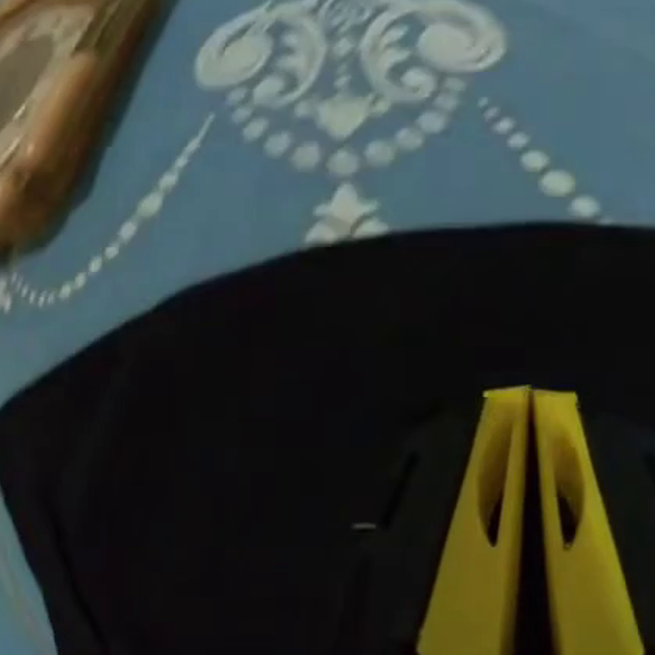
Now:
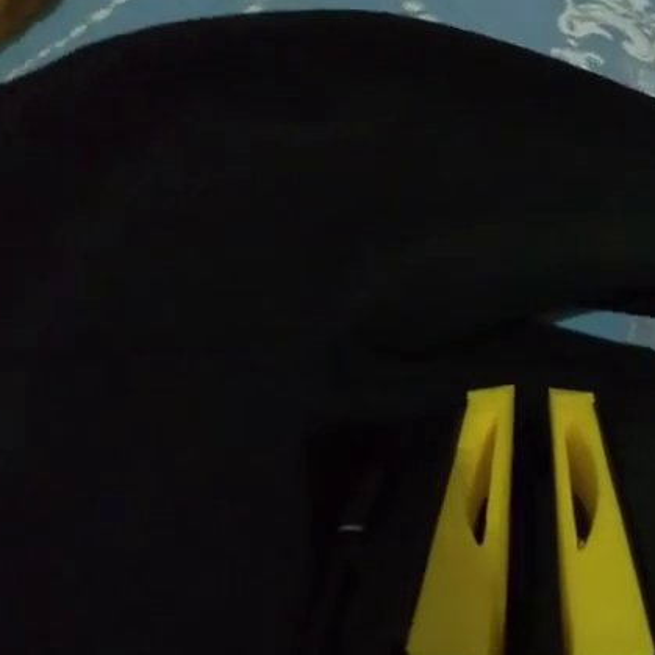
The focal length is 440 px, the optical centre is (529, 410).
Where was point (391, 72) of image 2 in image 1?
[543, 303]
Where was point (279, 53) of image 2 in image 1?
[402, 298]
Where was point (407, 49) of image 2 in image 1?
[554, 261]
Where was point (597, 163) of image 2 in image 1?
out of view
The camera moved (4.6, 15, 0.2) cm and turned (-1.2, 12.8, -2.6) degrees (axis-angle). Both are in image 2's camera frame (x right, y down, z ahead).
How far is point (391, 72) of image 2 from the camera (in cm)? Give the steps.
In image 1: (543, 303)
Lens distortion: too large to triangulate
Depth ≈ 22.0 cm
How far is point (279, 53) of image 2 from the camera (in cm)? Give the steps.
In image 1: (402, 298)
Lens distortion: too large to triangulate
Depth ≈ 18.4 cm
